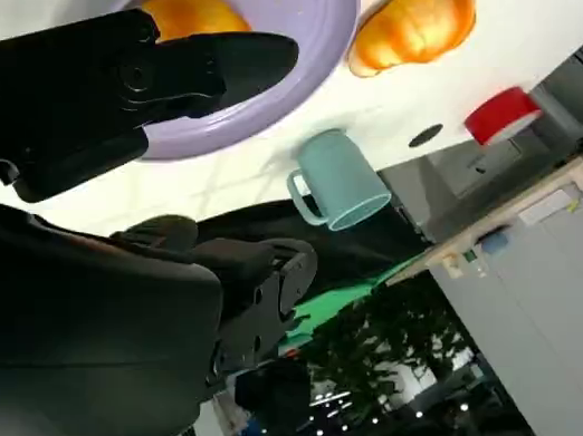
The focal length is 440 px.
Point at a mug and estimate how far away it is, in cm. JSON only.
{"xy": [346, 187], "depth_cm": 46.4}
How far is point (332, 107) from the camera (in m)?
0.450
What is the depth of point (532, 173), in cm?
179.4
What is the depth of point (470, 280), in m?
2.244
